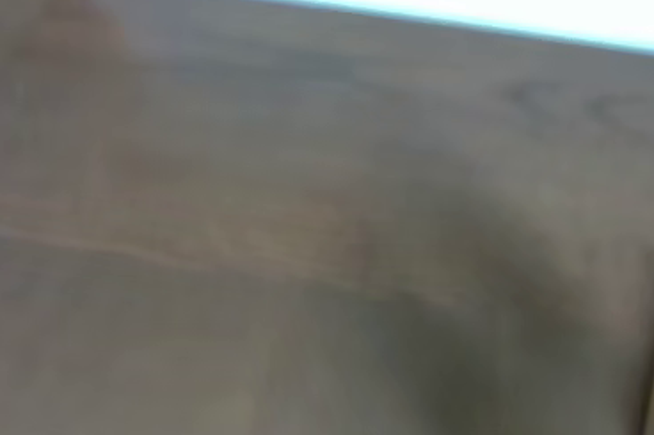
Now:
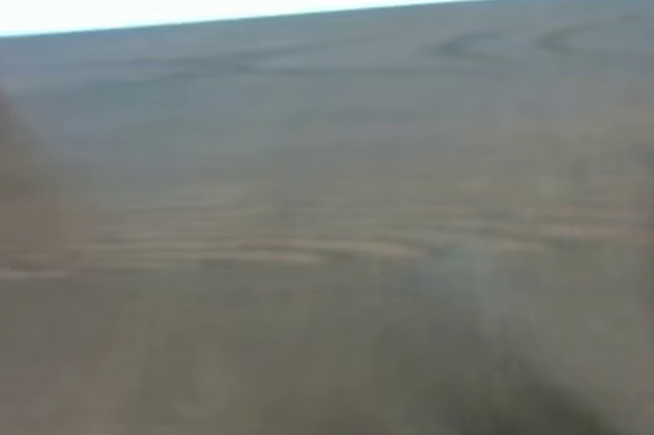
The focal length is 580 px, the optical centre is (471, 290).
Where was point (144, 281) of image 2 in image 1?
[261, 286]
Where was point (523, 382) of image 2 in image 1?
[516, 426]
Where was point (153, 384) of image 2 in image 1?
[271, 376]
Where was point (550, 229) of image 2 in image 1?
[558, 306]
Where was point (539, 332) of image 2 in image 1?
[534, 391]
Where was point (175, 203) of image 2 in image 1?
[281, 215]
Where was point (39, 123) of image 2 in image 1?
[164, 99]
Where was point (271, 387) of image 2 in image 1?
[351, 395]
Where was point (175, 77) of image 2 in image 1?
[276, 69]
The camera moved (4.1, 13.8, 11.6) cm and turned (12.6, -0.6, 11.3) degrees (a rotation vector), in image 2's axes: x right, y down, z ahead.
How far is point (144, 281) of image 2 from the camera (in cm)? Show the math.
Match in image 1: (261, 286)
Lens distortion: small
Without the rotation = (261, 286) rotated by (-12.6, 0.6, -11.3) degrees = (278, 457)
Parallax in y = 457 − 281 = 176 px
Pixels from centre = 457 − 290 = 167 px
Depth = (focal length × move down − pixels from centre × move ahead) ÷ parallax = (580 × 13.8 − 167 × 11.6) ÷ 176 = (8004 − 1937.2) ÷ 176 = 6066.8 ÷ 176 = 34.5 cm
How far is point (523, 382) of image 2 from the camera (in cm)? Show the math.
Match in image 1: (516, 426)
Lens distortion: small
Without the rotation = (516, 426) rotated by (-12.6, 0.6, -11.3) degrees = (567, 556)
Parallax in y = 556 − 382 = 174 px
Pixels from centre = 556 − 290 = 266 px
Depth = (focal length × move down − pixels from centre × move ahead) ÷ parallax = (580 × 13.8 − 266 × 11.6) ÷ 174 = (8004 − 3085.6) ÷ 174 = 4918.4 ÷ 174 = 28.3 cm
